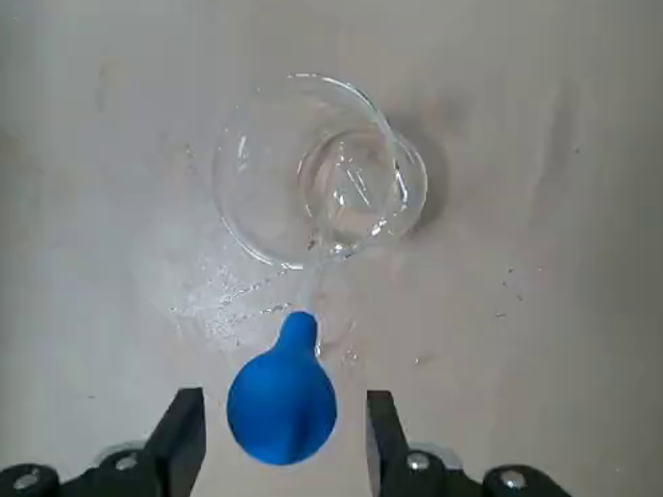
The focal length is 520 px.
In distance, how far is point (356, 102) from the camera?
35.1 centimetres

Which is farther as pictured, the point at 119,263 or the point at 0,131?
the point at 0,131

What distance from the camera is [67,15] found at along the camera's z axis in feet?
1.40

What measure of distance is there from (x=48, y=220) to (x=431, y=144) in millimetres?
329

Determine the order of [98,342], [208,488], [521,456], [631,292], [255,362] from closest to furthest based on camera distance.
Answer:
[255,362], [631,292], [521,456], [208,488], [98,342]

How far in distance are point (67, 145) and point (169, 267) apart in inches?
5.68

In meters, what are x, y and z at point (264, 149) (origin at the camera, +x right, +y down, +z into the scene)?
(-0.049, -0.072, 0.373)

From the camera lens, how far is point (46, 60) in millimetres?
435

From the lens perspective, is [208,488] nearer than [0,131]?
Yes

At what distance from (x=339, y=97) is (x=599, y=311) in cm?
21.3

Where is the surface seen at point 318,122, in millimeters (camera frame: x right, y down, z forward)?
(-10, -88, 360)

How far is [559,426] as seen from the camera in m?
0.32

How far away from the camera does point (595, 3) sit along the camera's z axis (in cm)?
30.6

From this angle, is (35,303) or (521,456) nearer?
(521,456)

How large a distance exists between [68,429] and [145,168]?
0.23 metres

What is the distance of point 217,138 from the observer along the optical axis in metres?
0.39

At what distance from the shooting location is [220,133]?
384 millimetres

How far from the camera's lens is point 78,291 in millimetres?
431

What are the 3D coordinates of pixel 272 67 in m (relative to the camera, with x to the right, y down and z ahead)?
(-0.043, -0.131, 0.369)

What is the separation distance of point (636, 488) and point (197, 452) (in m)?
0.29

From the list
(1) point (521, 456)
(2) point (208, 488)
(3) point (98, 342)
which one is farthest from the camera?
(3) point (98, 342)

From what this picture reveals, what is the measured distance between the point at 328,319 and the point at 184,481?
239 mm

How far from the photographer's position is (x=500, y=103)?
0.32 meters
